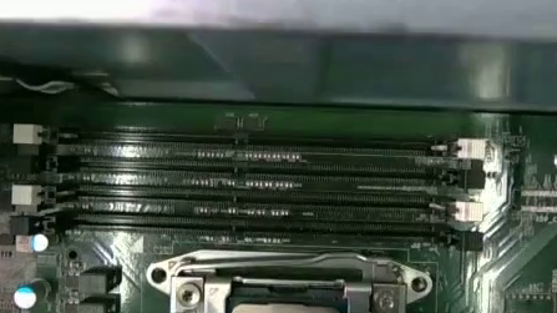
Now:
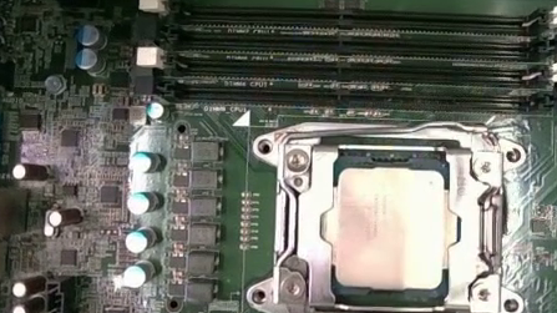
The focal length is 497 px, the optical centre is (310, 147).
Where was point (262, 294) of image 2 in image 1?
out of view
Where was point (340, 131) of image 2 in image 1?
[236, 261]
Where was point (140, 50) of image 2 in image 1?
[14, 189]
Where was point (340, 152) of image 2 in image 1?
[234, 286]
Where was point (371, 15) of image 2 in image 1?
[270, 137]
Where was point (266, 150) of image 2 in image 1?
[160, 278]
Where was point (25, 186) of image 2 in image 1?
out of view
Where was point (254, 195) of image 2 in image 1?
out of view
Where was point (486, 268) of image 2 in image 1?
out of view
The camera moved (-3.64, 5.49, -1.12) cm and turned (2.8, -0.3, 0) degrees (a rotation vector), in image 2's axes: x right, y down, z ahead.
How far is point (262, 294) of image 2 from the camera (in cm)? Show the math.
In image 1: out of view, so can't triangulate
Depth by eye ≈ 18.5 cm
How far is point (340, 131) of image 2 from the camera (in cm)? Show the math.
In image 1: (236, 261)
Lens distortion: small
With the camera's turn undone = (236, 261) rotated by (-2.8, 0.3, 0) degrees = (238, 287)
Shift in y = 287 − 131 = 156 px
Pixels from centre = 287 − 147 = 140 px
Depth = (focal length × move down − pixels from centre × move ahead) / shift = (497 × 5.49 − 140 × (-1.12)) / 156 = (2728.53 − (-156.8)) / 156 = 2885.33 / 156 = 18.5 cm
